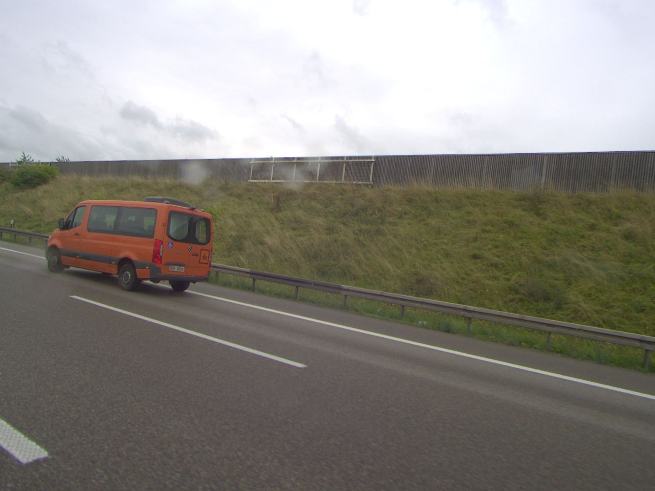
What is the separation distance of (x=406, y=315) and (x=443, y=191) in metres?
11.4

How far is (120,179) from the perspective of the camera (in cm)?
3849

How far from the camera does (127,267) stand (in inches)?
411

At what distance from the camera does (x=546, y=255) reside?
55.0 feet

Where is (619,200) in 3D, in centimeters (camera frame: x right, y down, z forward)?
(1334, -198, 1909)

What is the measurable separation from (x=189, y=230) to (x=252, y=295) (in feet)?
14.8

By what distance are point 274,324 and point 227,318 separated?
0.98m

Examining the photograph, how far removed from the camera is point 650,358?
32.7 feet

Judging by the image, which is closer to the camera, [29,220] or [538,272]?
[538,272]

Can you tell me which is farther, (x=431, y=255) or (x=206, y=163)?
(x=206, y=163)

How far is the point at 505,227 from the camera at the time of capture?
19198 mm

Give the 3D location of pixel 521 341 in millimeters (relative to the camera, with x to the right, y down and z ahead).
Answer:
(5329, 2568, 11298)

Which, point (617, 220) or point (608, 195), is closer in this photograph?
point (617, 220)

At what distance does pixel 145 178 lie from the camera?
38.7 m

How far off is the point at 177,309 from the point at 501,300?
37.6 feet

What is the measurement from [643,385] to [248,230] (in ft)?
63.7

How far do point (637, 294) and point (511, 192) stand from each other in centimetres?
920

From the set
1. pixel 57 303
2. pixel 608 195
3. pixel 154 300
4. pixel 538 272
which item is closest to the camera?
pixel 57 303

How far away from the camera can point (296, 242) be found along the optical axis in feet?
69.9

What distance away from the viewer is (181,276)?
951 cm

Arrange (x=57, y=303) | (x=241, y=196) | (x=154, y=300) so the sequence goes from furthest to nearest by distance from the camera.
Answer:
(x=241, y=196) > (x=154, y=300) > (x=57, y=303)

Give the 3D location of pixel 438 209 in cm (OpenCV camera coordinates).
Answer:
(579, -179, 2141)

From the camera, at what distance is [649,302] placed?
1346cm
